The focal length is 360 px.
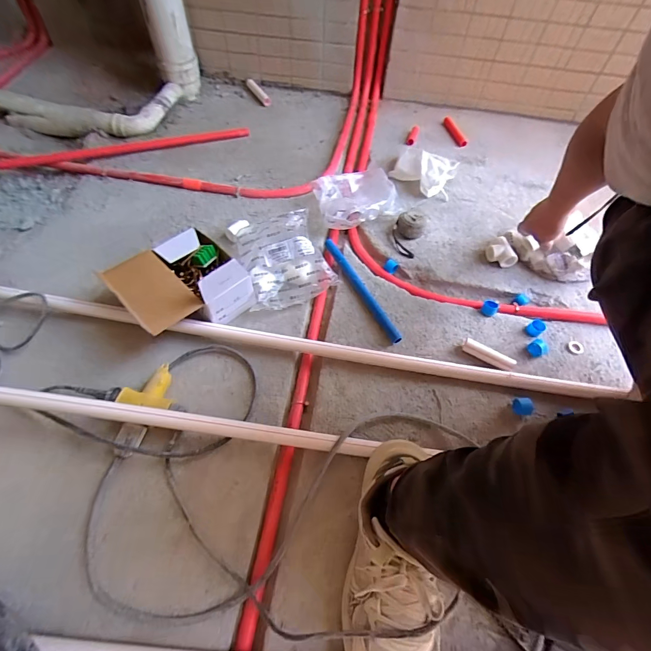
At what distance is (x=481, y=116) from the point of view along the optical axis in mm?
1153

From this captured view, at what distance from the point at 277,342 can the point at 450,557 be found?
0.429 meters

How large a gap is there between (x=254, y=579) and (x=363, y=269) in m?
0.579

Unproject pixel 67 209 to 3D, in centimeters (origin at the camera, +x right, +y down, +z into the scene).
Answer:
(-58.6, -26.2, 82.3)

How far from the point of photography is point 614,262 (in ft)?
1.084

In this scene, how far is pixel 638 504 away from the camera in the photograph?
15.3 cm

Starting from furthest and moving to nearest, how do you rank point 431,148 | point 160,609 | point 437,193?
point 431,148 > point 437,193 > point 160,609

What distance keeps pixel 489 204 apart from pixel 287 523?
0.879 m

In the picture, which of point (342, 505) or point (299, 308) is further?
point (299, 308)

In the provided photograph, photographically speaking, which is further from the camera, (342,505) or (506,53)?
(506,53)

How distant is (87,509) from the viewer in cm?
49.9

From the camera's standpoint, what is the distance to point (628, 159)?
0.959 feet

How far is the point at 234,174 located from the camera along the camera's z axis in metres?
0.912

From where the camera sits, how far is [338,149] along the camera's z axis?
102.9cm

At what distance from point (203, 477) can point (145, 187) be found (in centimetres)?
68.2

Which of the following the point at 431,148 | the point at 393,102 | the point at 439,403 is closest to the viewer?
the point at 439,403

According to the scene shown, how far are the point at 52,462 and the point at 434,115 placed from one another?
1287 mm

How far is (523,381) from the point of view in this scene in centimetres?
63.6

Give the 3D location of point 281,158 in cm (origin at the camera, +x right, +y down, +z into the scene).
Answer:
(-11.8, -45.1, 97.7)

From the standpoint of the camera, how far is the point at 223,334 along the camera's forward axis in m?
0.641

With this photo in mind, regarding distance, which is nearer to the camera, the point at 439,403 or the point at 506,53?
the point at 439,403

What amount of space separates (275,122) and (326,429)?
91.0cm

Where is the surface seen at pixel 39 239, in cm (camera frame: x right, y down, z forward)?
(-60.5, -18.3, 76.8)
